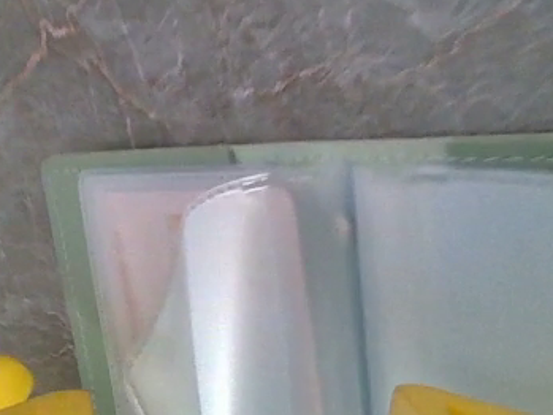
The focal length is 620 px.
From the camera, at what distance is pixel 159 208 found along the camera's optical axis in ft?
0.452

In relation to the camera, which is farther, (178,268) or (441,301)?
(178,268)

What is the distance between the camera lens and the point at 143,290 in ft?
0.487

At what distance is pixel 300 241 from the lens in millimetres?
120

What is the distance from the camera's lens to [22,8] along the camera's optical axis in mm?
161

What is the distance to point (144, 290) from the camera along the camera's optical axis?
148 mm

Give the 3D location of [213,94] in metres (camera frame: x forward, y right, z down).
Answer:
(0.129, -0.013, -0.024)

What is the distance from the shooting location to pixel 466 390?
0.357 feet

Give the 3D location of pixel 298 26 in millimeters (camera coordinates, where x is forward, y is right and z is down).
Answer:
(114, 4, -34)

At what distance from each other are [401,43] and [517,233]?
0.036 meters

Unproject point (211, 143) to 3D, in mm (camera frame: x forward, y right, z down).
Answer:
(132, -14, -14)

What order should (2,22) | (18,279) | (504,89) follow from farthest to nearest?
1. (18,279)
2. (2,22)
3. (504,89)

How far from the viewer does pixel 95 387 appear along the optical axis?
0.580 ft

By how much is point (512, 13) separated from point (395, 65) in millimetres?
20

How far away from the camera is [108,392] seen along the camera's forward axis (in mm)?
174

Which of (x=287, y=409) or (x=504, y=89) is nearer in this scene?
(x=504, y=89)

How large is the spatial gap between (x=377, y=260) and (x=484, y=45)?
0.041 meters

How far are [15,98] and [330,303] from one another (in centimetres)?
11.1

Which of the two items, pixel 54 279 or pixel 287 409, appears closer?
pixel 287 409

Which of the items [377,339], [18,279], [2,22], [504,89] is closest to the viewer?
[504,89]

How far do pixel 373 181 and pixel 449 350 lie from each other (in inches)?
1.26

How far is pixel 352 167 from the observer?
113 millimetres
